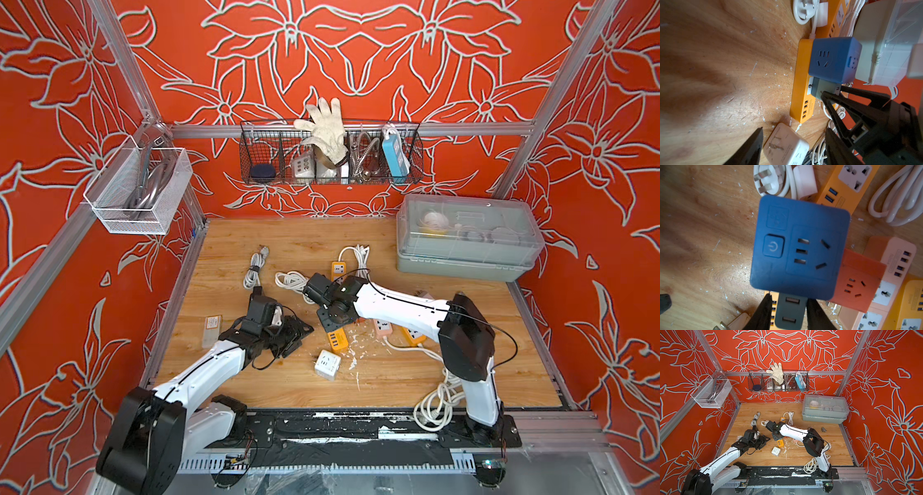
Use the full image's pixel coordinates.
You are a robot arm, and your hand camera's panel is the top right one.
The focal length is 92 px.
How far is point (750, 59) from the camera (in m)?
0.118
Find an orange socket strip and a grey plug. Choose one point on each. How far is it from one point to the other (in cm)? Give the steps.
Orange socket strip: at (801, 85), depth ≈ 18.2 cm
Grey plug: at (823, 88), depth ≈ 17.0 cm
Offset across the image ≈ 4.1 cm
Depth offset = 18.2 − 17.0 = 1.2 cm
Total distance = √(offset across the image² + depth offset²) = √(4.1² + 1.2²) = 4.3 cm
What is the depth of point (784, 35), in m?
0.147
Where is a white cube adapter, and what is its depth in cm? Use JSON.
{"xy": [785, 144], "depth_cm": 15.5}
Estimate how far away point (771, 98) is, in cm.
15.8
